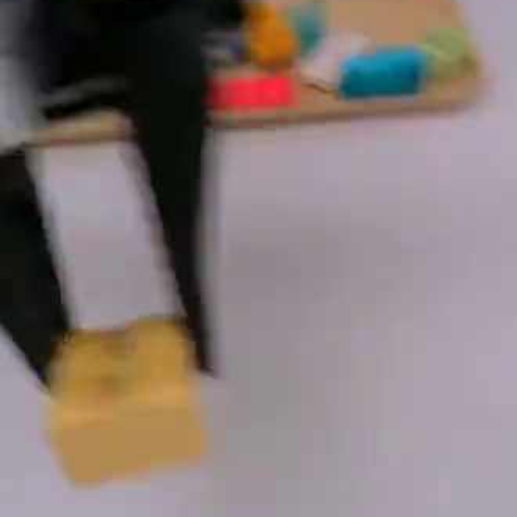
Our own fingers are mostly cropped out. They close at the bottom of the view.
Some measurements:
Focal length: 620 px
the yellow block at x=122, y=415 horizontal offset from tool tip = left by 2.9 centimeters
the yellow block at x=122, y=415 forward offset from the jaw tips along the gripper's axis = 3.7 centimeters
